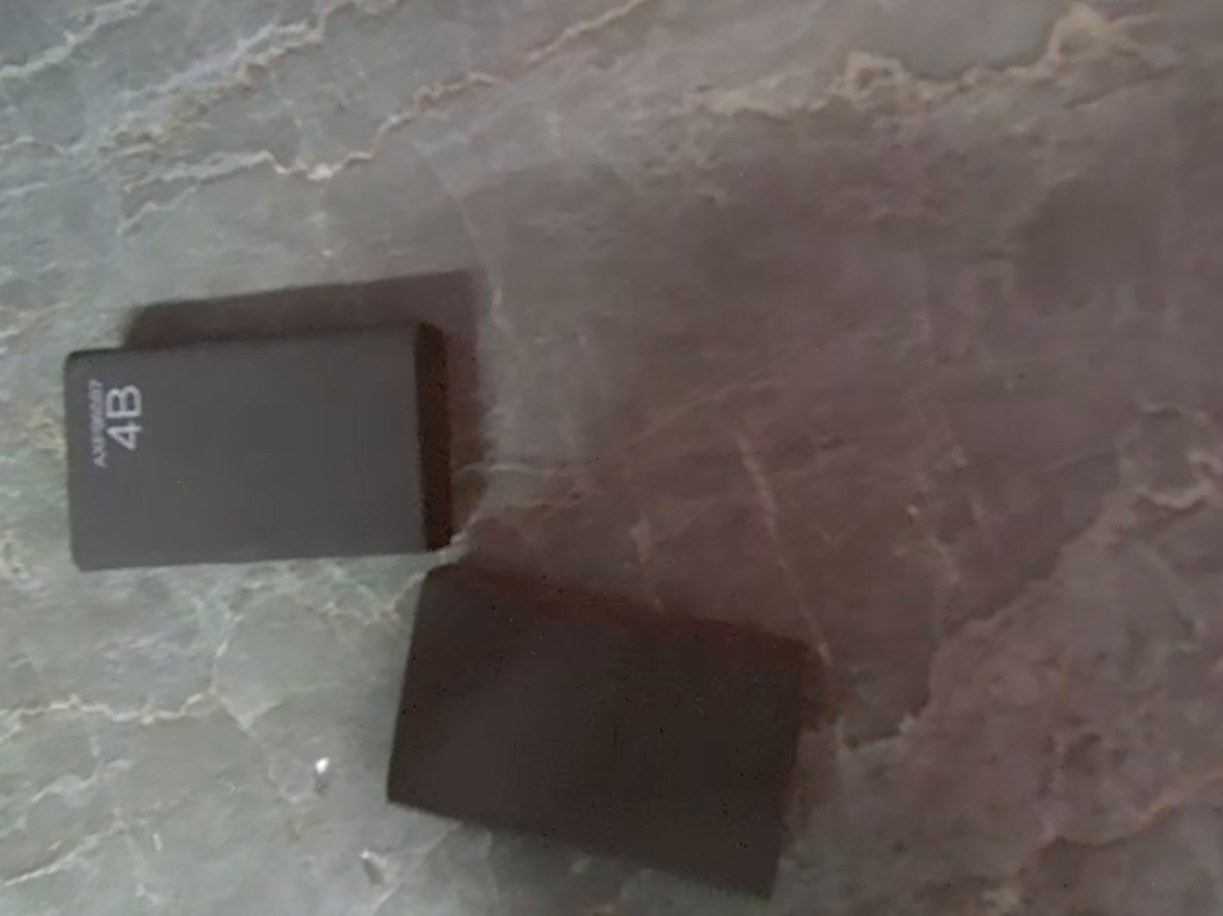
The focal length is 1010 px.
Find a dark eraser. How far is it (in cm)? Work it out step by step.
Location: (273, 444)
Opposite edges: (68, 456), (444, 437)
Size in pixels = sqrt((444 - 68)^2 + (456 - 437)^2) = 376 px
True size: about 4.6 cm
Depth = focal length * true size / size in pixels = 1010 * 4.6 / 376 = 12.4 cm
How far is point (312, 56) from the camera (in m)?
0.128
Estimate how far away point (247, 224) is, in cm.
12.9
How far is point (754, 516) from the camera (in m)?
0.118
